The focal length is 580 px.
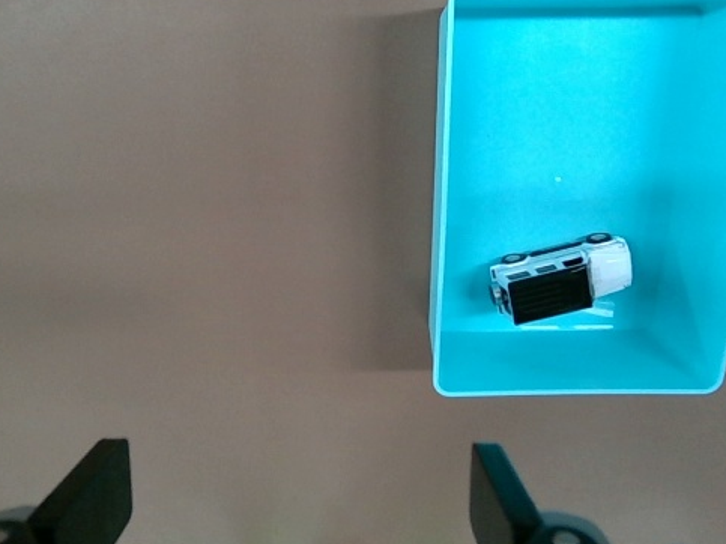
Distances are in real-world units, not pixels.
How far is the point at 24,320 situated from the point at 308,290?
0.935 ft

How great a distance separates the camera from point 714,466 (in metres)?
0.642

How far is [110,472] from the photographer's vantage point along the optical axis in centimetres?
13.8

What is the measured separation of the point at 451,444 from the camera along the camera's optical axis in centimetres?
62.6

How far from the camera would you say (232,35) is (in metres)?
0.481

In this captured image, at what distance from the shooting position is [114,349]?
1.898ft

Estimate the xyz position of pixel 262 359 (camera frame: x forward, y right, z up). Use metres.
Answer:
(0.587, -0.102, -0.088)

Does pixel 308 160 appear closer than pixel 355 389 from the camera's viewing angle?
Yes

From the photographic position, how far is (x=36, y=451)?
617mm

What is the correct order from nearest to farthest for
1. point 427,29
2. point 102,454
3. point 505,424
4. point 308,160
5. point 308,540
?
point 102,454 → point 427,29 → point 308,160 → point 505,424 → point 308,540

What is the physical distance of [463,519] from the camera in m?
0.660

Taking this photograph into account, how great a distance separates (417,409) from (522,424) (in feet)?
0.368

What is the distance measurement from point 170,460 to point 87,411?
0.101m

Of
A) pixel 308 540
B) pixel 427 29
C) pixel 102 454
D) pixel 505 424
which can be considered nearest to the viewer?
pixel 102 454

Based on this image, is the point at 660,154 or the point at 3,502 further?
the point at 3,502

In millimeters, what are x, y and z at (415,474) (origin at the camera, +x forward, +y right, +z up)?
(638, 56, -217)

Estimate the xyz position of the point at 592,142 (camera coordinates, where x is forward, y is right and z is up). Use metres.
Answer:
(0.523, 0.206, 0.117)

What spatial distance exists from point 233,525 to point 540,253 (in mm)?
445

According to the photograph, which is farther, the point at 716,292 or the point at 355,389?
the point at 355,389

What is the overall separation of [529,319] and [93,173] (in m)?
0.415

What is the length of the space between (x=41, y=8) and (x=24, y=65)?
0.167ft

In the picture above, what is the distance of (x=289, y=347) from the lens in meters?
0.583

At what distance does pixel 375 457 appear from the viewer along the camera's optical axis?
630 mm
